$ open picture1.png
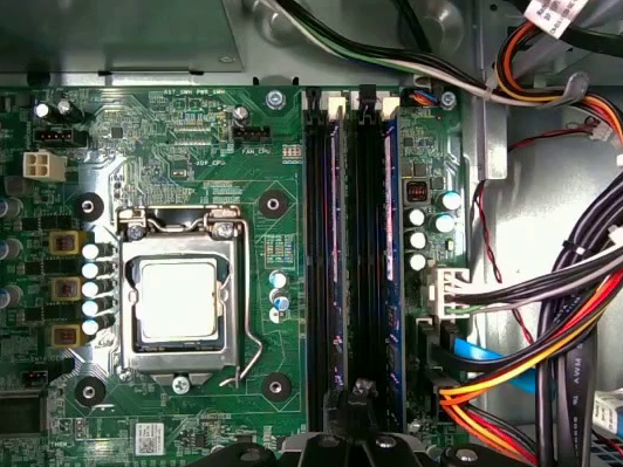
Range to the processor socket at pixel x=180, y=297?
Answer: The depth is 0.185 m.
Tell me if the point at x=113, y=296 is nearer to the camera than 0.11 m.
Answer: no
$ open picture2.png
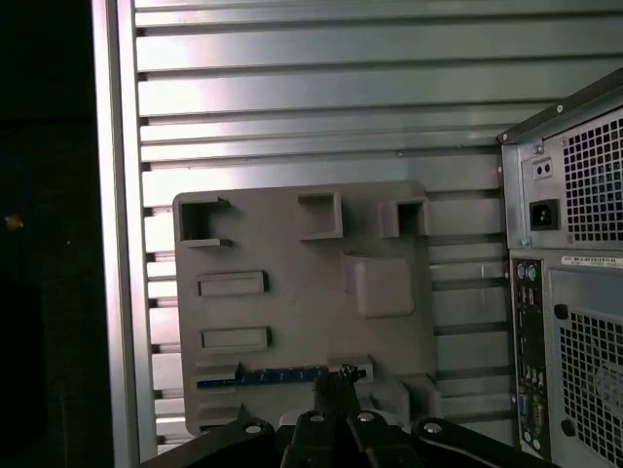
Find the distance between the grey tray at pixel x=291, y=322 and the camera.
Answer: 0.331 m or so.
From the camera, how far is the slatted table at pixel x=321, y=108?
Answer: Maybe 0.341 m.
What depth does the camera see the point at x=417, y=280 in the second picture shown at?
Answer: It's roughly 0.335 m from the lens.
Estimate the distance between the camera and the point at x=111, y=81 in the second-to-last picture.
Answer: Somewhere near 0.196 m.
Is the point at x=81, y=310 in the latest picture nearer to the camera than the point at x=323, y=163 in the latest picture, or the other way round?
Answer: The point at x=323, y=163 in the latest picture is nearer.
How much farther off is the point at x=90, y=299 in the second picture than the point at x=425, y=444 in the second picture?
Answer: By about 1.038 m.
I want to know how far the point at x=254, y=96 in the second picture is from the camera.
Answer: Its depth is about 0.340 m.
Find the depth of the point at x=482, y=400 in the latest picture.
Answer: Its depth is about 0.340 m.
